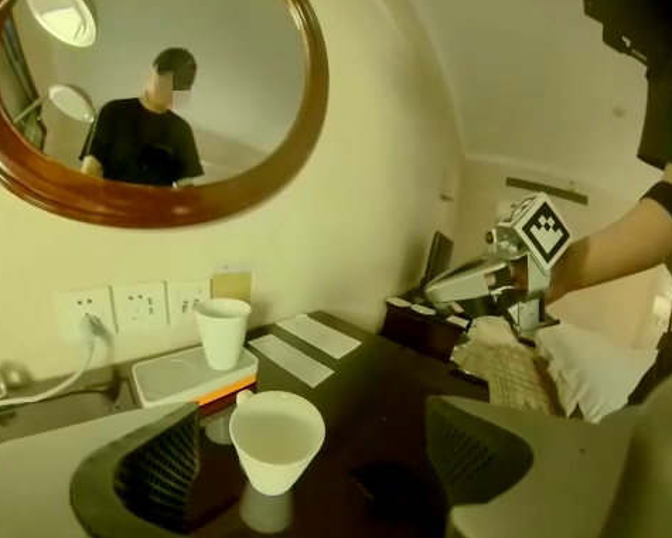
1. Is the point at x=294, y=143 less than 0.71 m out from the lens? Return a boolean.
true
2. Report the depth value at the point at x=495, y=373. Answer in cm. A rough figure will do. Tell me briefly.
The depth of the point at x=495, y=373 is 177 cm.
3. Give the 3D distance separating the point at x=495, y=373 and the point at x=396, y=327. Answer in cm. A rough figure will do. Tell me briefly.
The point at x=396, y=327 lies at a distance from the point at x=495, y=373 of about 153 cm.
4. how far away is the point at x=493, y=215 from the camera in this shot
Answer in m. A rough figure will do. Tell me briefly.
The z-distance from the camera to the point at x=493, y=215 is 3.04 m.
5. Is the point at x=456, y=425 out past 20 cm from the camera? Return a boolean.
false
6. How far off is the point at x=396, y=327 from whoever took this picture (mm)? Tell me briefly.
The estimated depth of the point at x=396, y=327 from the camera is 1242 mm.
